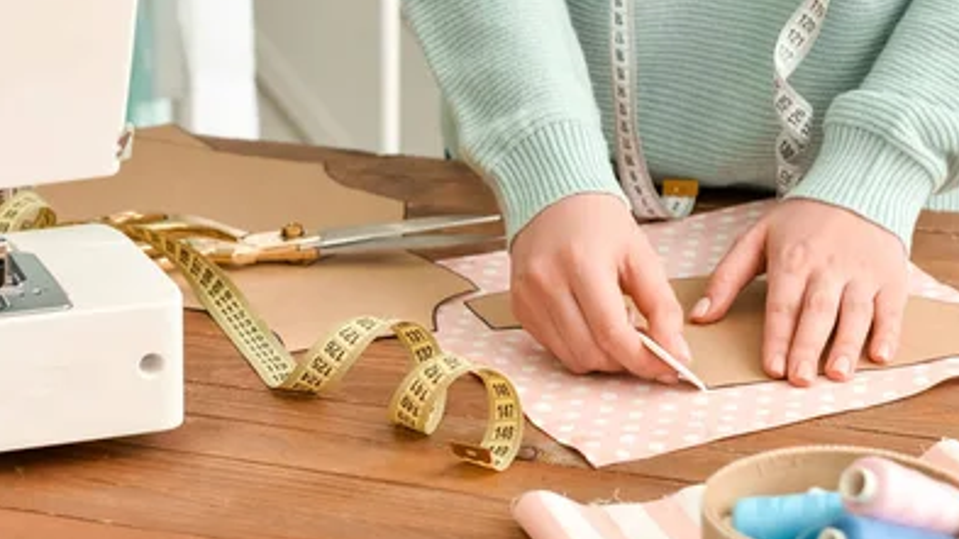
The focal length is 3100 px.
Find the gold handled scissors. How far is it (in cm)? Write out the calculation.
Location: (323, 240)
Edge pixels: (118, 220), (503, 240)
Apparent span = √((503 − 118)² + (240 − 220)²) = 386 px
Actual span ≈ 21.9 cm
Depth = focal length × actual span / apparent span = 3100 × 21.9 / 386 = 175.9 cm
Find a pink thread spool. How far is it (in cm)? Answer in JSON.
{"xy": [904, 496], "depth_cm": 125.8}
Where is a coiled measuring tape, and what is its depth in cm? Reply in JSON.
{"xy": [247, 325], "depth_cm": 166.0}
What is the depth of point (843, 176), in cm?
173.4
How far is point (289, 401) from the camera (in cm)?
157.4
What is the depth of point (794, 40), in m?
1.849
